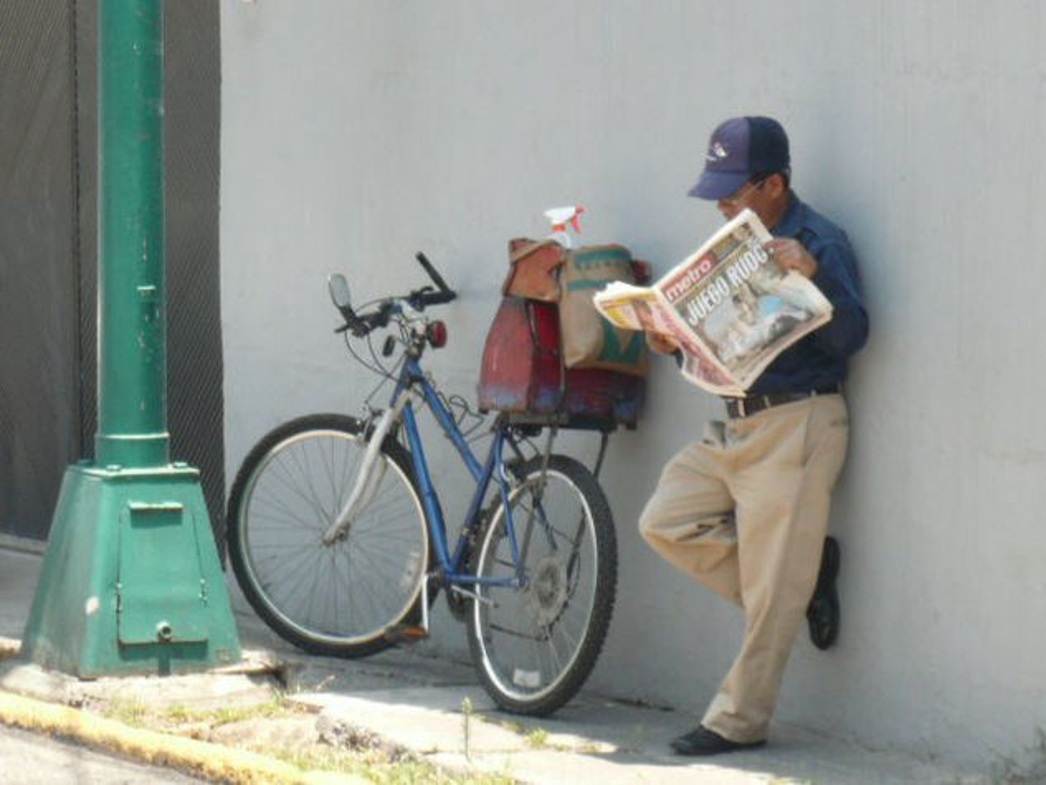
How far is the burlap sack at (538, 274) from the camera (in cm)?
1244.2
